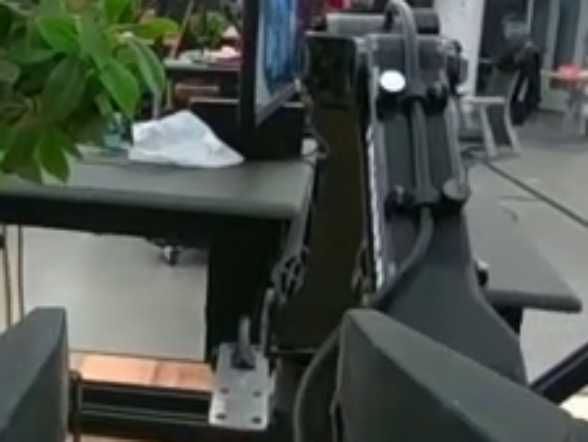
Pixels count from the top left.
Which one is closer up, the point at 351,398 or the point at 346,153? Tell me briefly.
Pretty sure it's the point at 351,398.

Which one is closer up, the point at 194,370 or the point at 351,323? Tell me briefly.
Pretty sure it's the point at 351,323.

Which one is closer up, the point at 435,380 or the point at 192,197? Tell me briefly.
Pretty sure it's the point at 435,380.

